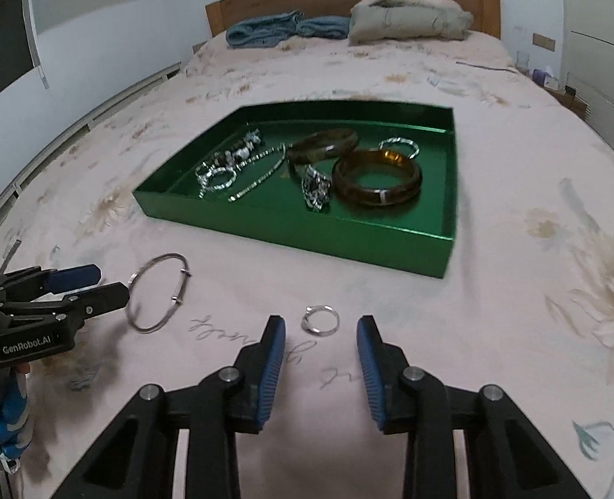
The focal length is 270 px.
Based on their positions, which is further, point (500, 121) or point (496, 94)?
point (496, 94)

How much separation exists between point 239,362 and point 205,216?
147 millimetres

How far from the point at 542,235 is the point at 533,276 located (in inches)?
1.75

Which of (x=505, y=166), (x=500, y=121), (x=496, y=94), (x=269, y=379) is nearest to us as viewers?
(x=269, y=379)

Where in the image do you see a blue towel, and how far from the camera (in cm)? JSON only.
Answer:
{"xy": [282, 30], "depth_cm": 103.8}

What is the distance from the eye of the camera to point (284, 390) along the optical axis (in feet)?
0.401

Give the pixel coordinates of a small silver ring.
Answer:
(321, 321)

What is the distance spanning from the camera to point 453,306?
13.3cm

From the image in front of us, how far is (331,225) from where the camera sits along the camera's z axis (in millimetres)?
156

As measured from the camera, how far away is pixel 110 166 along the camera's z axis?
0.419 m

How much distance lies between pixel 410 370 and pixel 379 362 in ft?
0.038

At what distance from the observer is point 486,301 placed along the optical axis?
0.129 meters

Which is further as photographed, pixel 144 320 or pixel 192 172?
pixel 192 172

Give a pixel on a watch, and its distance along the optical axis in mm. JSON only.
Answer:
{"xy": [315, 187], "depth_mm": 210}

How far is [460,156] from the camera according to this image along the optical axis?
0.228 meters

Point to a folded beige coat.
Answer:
(410, 17)

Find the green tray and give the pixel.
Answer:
(447,183)

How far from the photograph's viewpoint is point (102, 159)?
48.8cm

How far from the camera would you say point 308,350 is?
0.135m

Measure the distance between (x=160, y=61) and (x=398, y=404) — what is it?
2.404m

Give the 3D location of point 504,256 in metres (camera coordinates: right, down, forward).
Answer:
(0.128, 0.005, 0.144)

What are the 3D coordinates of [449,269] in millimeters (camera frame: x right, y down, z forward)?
(86, 12, 149)
